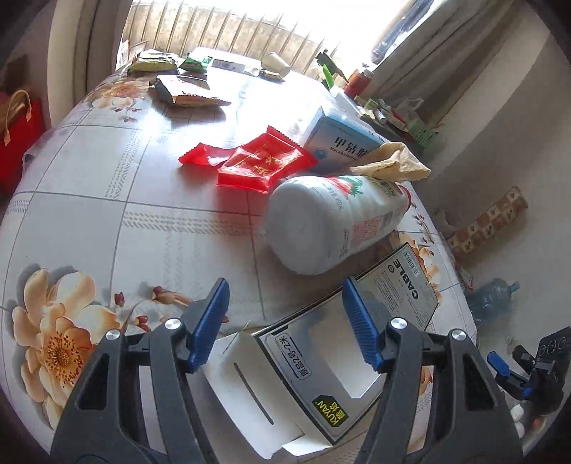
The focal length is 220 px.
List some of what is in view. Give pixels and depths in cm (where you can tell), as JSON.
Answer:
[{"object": "red wrapper", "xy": [257, 161], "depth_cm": 19.7}, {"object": "blue medicine box", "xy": [339, 141], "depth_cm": 21.3}, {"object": "red bag", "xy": [18, 129]}, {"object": "paper cup", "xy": [275, 64], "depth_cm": 56.0}, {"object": "floral table", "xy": [107, 214], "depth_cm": 11.7}, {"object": "white bottle", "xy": [332, 221], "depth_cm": 11.8}]

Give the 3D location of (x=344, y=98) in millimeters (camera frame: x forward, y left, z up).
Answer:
(918, -280, 630)

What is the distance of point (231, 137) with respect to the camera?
22.5 centimetres

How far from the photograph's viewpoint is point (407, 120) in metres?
1.02

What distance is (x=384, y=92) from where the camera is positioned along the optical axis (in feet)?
3.39

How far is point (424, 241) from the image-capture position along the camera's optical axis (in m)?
0.29

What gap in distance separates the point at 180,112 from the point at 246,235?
0.18 meters

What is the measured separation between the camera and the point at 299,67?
1.71 meters

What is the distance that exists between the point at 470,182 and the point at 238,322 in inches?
68.49

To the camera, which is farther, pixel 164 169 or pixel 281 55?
pixel 281 55

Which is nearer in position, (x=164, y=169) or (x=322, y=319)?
(x=322, y=319)

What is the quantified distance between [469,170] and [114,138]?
166.3 cm

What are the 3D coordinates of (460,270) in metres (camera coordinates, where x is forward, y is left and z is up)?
(1.143, -1.189, -0.299)

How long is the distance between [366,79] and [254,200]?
1091 mm

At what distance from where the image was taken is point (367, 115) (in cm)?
83.8

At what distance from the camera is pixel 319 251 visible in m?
0.12

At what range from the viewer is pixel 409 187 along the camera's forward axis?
0.39m

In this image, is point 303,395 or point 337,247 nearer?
point 303,395
